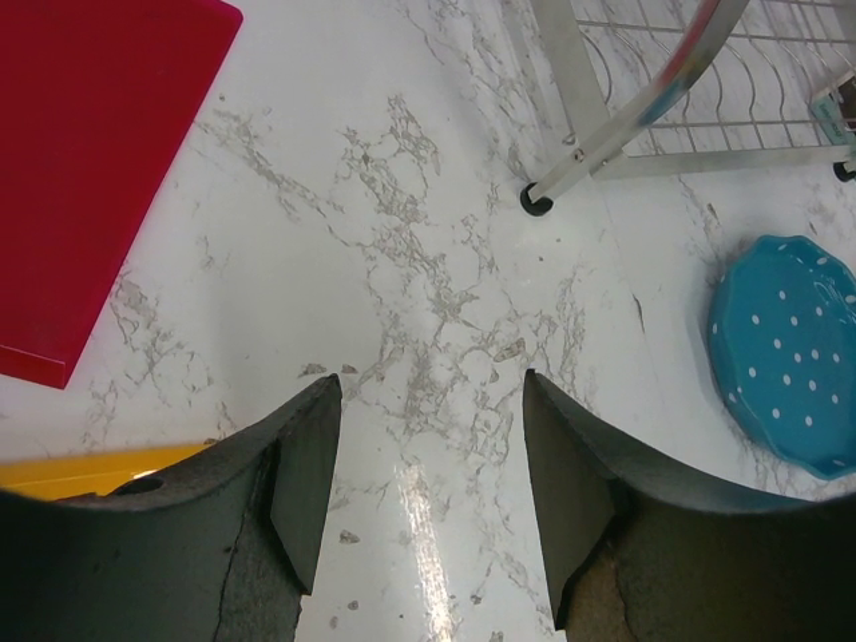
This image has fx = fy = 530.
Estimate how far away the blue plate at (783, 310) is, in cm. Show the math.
Real size ≈ 17.8 cm
Opposite edges: (781, 238), (781, 458)
Apparent size = 458 − 238 = 220 px
Depth = focal length × real size ÷ apparent size = 530 × 17.8 ÷ 220 = 42.9 cm
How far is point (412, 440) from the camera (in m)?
0.30
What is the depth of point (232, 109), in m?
0.31
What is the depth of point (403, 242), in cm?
32.8
